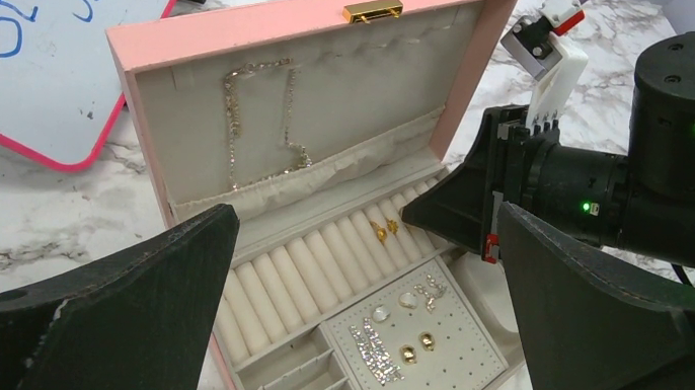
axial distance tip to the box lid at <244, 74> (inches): 3.4
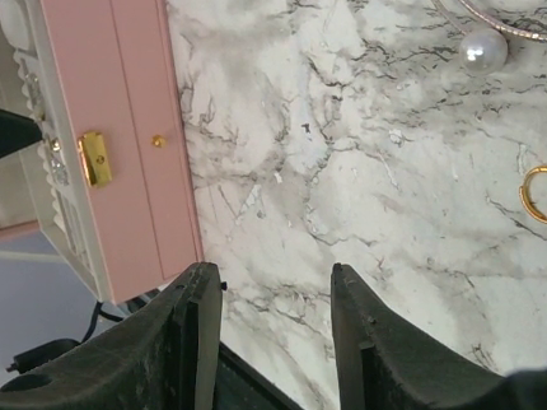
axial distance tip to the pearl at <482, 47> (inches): 2.8
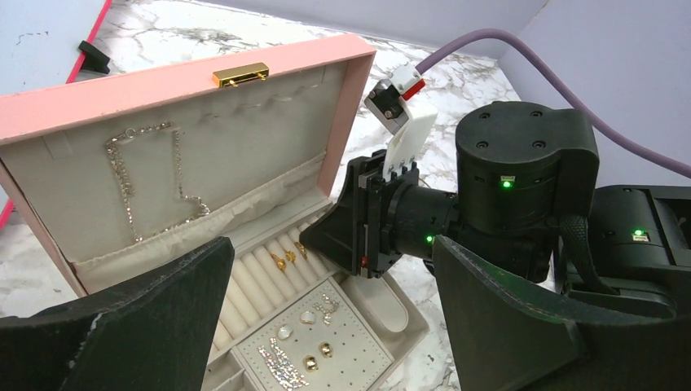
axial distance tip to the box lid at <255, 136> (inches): 4.8
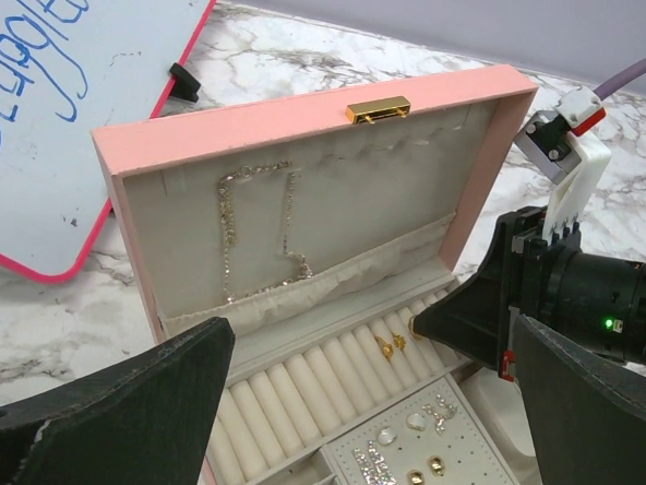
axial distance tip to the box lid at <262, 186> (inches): 3.8
